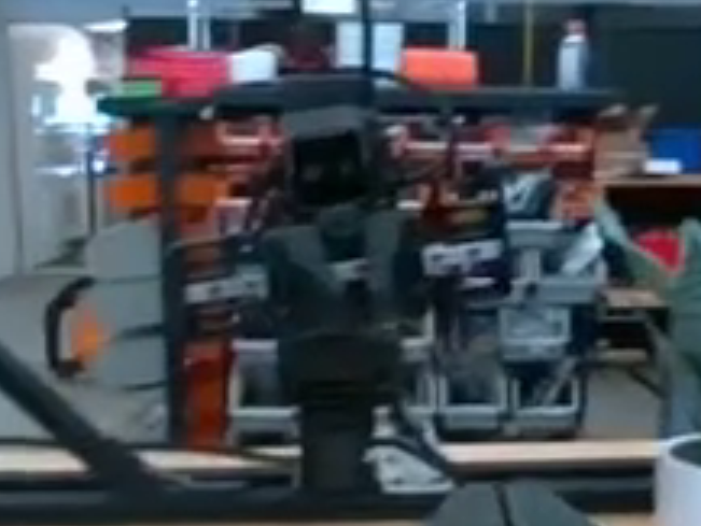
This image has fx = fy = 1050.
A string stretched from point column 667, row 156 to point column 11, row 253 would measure 309 centimeters.
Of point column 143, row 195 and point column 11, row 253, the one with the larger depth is point column 11, row 253.
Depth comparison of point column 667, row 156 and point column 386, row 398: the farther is point column 667, row 156.
